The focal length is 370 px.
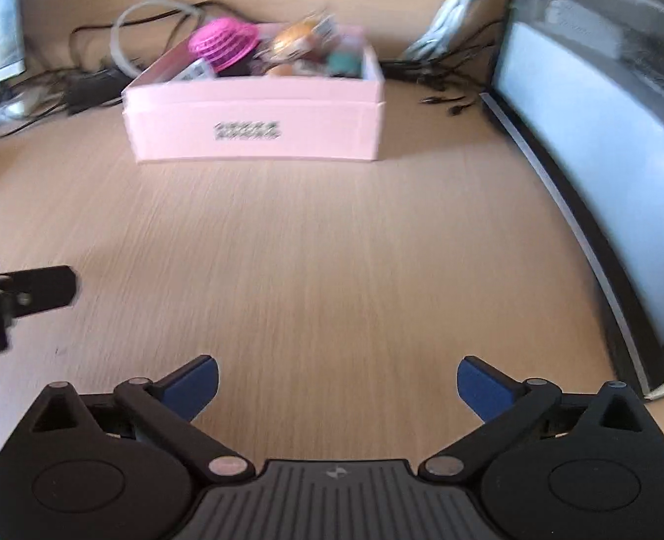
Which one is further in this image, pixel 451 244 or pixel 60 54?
pixel 60 54

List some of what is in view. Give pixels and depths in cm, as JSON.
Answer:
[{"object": "pale wooden desk", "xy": [332, 259], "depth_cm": 20.5}]

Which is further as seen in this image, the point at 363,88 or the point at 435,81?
the point at 435,81

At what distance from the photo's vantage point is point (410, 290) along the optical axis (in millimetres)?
194

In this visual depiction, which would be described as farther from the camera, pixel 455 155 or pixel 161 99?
pixel 455 155

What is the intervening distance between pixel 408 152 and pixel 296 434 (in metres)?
0.231

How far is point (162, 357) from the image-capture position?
0.161 meters

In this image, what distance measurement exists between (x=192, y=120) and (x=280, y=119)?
6.5cm

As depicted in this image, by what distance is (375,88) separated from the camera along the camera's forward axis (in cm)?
22.3

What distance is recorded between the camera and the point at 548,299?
195mm

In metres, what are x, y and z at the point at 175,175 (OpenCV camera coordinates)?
(-0.118, -0.071, 0.253)

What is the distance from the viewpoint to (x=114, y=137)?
296 millimetres

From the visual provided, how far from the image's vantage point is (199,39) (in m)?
0.277

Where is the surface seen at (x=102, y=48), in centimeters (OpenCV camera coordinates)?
(-31.6, -30.3, 36.0)

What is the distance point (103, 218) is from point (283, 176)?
135mm

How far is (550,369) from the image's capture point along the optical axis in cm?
16.5

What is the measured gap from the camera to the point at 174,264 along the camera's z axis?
0.198 meters

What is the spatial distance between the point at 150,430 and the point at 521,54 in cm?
39.6
